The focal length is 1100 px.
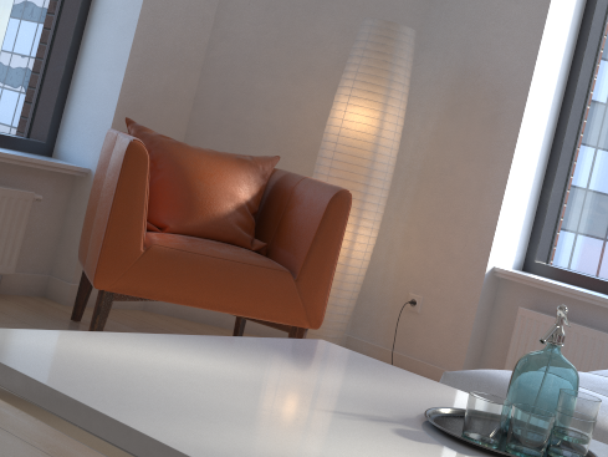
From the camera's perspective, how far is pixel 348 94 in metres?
4.82

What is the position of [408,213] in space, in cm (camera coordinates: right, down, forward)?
(50, -7, 525)

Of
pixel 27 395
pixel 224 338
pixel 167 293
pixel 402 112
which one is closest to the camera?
pixel 27 395

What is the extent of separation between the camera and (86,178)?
4941mm

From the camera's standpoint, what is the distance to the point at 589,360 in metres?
4.67

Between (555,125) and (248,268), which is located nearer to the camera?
(248,268)

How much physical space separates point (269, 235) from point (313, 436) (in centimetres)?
278

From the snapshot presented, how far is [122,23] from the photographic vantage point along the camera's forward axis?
4912mm

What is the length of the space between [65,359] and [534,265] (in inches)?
143

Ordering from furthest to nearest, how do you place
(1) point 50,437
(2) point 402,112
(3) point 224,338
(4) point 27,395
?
(2) point 402,112, (1) point 50,437, (3) point 224,338, (4) point 27,395

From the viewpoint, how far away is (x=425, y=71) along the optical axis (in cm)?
527

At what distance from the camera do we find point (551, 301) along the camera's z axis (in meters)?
4.91

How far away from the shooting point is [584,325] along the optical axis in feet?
15.6

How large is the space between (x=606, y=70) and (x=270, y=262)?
2.08 m

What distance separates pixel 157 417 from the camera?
1.64 metres

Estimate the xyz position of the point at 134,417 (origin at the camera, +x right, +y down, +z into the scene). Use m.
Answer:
(-0.24, 0.27, 1.62)

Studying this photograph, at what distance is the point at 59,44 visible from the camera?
5082mm

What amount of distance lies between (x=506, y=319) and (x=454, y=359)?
0.30m

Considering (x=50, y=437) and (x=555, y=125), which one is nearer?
(x=50, y=437)

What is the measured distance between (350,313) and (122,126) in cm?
131

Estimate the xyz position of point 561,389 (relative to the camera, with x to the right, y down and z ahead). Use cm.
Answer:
(47, 29, 203)

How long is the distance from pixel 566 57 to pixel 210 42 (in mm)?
1687

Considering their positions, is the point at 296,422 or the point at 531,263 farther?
the point at 531,263
